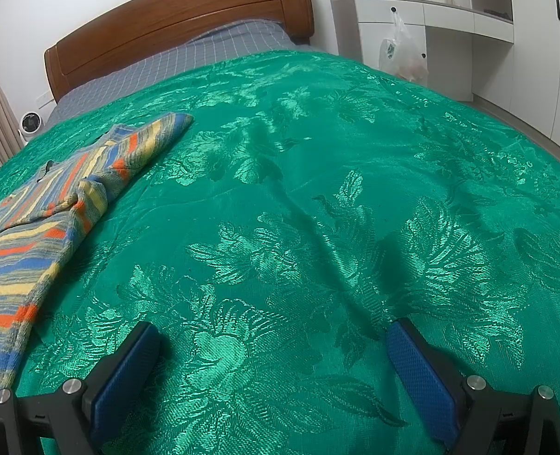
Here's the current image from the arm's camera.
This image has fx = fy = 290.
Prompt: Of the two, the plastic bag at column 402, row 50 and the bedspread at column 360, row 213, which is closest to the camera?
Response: bedspread

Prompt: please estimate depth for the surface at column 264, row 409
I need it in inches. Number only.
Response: 3.0

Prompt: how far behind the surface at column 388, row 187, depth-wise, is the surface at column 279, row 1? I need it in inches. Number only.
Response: 43.7

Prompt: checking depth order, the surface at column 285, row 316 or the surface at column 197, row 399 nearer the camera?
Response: surface at column 197, row 399

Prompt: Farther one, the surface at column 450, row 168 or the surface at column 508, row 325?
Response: surface at column 450, row 168

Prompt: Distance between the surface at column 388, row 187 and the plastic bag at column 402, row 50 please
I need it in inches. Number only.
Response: 55.4

